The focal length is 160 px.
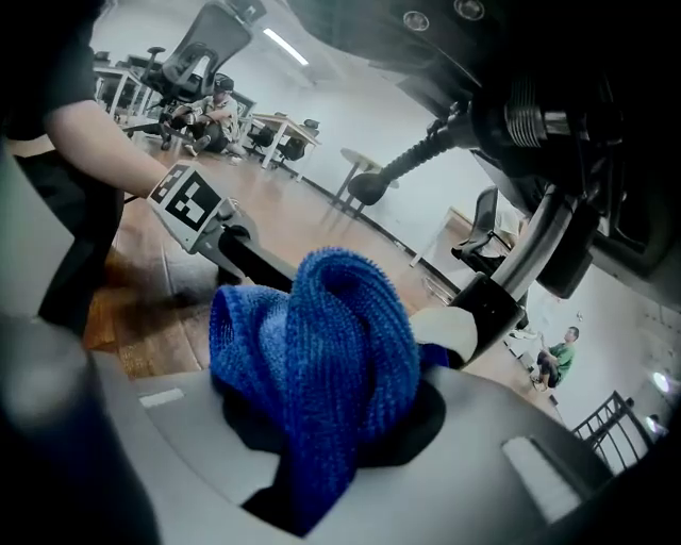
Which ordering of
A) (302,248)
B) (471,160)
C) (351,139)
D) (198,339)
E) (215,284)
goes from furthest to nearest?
(351,139)
(471,160)
(302,248)
(215,284)
(198,339)

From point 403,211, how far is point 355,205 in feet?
2.561

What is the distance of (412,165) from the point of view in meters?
0.142

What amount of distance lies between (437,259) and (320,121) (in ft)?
10.959

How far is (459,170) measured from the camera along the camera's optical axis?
6.226ft

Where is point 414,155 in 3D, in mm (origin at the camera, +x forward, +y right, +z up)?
(131, 77, 112)

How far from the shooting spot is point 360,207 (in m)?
2.548

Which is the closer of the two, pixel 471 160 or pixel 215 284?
pixel 215 284

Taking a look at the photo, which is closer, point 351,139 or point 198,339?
point 198,339

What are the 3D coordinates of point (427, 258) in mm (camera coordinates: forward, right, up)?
(2279, 1380, 166)

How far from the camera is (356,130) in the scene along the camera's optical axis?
7.690 ft

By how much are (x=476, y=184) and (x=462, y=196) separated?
12.35 inches

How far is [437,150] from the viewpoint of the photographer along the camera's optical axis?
113mm

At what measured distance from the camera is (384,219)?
2.504 metres

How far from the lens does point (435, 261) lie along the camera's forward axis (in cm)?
223.2

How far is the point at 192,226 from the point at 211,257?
7.4 centimetres

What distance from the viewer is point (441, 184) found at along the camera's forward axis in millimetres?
2058
